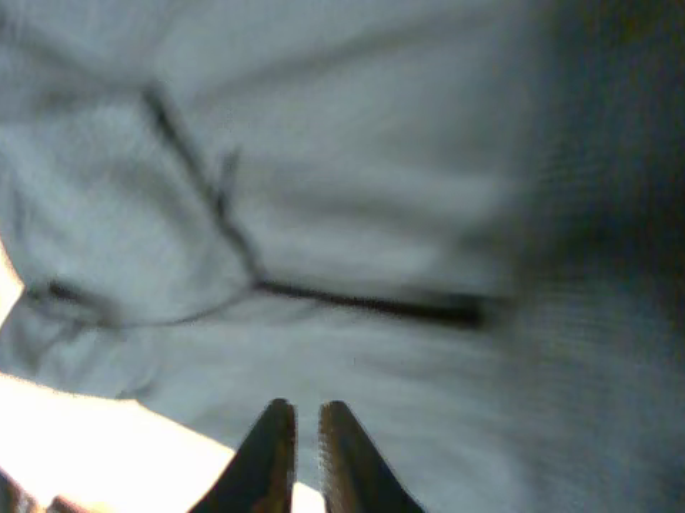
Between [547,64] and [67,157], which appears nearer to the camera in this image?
[547,64]

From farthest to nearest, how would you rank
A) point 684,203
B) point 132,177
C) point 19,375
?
point 19,375
point 132,177
point 684,203

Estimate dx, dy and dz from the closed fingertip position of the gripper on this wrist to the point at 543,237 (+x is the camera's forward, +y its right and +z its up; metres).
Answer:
(0.027, 0.059, 0.039)

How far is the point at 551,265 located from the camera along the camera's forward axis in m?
0.122

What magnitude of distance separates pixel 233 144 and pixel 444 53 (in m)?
0.081

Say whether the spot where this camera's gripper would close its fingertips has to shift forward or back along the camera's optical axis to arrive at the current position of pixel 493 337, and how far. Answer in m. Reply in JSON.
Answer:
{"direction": "forward", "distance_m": 0.048}

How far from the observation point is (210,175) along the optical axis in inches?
6.84

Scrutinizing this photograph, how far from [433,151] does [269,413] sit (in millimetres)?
85

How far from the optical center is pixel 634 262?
11.1cm

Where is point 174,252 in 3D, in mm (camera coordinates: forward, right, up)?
(185, -69, 1)

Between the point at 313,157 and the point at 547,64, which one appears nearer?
the point at 547,64

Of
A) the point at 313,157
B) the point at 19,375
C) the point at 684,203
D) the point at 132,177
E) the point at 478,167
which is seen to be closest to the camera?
the point at 684,203

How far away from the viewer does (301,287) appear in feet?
0.585

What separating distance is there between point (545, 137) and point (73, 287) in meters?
0.259

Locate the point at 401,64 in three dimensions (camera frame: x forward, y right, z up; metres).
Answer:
(0.127, 0.016, 0.052)

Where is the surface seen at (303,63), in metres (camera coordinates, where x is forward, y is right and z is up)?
(0.142, -0.012, 0.060)

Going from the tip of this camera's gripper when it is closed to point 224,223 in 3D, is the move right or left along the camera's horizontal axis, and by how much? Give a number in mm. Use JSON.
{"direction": "left", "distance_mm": 38}

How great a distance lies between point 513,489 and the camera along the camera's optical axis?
163mm

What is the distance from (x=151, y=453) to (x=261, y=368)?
0.580 feet

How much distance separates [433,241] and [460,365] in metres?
0.043

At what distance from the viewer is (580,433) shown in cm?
13.7

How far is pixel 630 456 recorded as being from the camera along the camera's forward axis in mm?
131

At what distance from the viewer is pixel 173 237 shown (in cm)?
18.0

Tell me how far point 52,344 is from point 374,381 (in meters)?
0.199

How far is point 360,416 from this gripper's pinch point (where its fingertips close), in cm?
10.1

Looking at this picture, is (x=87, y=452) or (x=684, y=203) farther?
(x=87, y=452)

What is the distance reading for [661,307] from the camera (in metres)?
0.112
